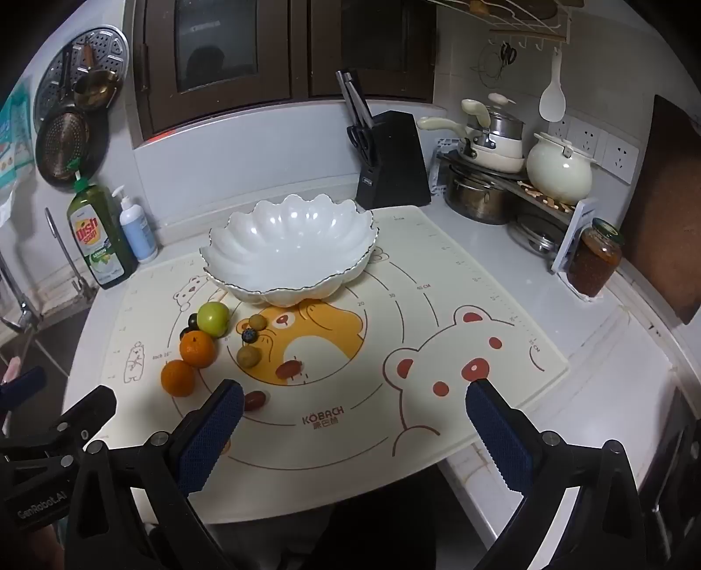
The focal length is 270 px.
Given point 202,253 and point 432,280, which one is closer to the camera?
point 202,253

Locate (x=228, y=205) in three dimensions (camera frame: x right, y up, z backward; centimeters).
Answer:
(-28.9, 22.0, -54.7)

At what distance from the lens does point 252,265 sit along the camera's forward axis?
1.453ft

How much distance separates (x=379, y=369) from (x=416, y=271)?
0.654 feet

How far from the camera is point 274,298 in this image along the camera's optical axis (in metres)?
0.32

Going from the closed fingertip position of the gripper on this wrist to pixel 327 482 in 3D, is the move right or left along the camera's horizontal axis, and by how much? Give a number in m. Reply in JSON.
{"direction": "left", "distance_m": 0.027}

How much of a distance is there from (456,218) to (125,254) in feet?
2.51

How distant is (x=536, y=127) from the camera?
45.1cm

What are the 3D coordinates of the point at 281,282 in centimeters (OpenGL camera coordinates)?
(-11.4, 3.0, -41.1)

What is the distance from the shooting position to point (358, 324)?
361 millimetres

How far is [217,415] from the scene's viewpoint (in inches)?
3.15

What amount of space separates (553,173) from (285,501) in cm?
65.7

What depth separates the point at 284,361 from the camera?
1.035 feet

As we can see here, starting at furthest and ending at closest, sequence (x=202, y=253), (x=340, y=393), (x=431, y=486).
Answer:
(x=202, y=253), (x=340, y=393), (x=431, y=486)

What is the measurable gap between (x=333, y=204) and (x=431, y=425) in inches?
16.18

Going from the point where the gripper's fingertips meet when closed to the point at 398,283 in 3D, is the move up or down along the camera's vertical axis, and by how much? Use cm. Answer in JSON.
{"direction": "up", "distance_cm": 6.6}

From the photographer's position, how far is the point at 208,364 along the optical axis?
30.0 cm

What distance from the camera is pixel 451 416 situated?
0.865 ft

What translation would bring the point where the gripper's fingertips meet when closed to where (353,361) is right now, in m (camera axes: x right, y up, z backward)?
(-0.002, -0.035, -0.188)

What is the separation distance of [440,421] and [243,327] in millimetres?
279

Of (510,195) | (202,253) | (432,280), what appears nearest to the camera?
(202,253)

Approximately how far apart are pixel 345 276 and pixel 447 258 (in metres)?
0.23

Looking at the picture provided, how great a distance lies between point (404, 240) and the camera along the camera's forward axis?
51.1 cm

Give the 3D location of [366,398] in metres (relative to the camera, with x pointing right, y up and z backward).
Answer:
(0.013, -0.106, -0.284)

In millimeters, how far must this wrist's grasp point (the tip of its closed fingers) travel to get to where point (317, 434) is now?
163

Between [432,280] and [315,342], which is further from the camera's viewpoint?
[432,280]

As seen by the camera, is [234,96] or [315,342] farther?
[234,96]
